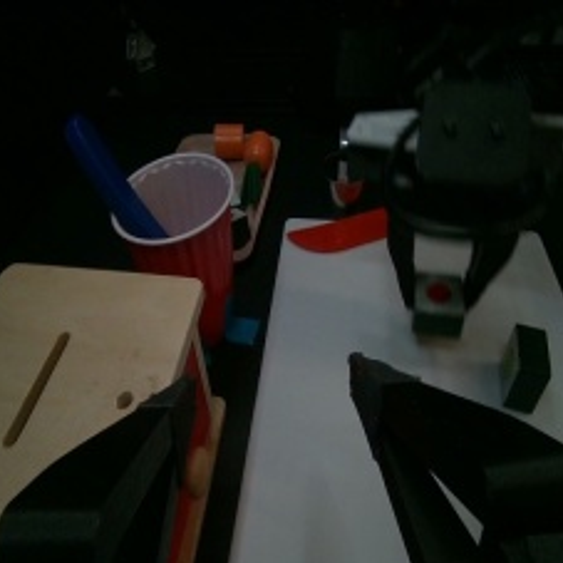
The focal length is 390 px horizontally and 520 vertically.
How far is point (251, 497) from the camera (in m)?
0.25
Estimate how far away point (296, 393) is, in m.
0.28
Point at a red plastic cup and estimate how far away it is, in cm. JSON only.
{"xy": [189, 194], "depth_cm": 30.2}
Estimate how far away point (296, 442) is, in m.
0.26
